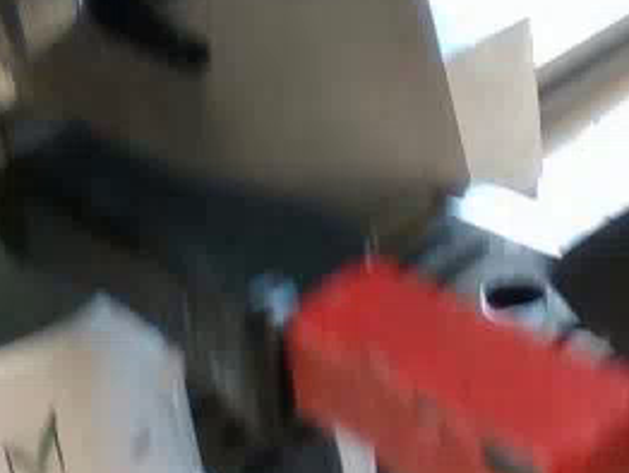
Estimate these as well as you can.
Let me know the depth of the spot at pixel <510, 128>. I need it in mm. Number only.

574

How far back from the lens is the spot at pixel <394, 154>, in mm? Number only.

475

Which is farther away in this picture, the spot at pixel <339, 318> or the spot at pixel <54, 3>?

spot at pixel <54, 3>

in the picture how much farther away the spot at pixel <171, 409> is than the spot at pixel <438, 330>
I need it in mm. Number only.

133

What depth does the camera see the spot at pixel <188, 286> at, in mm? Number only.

211

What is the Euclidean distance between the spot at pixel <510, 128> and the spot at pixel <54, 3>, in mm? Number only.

344

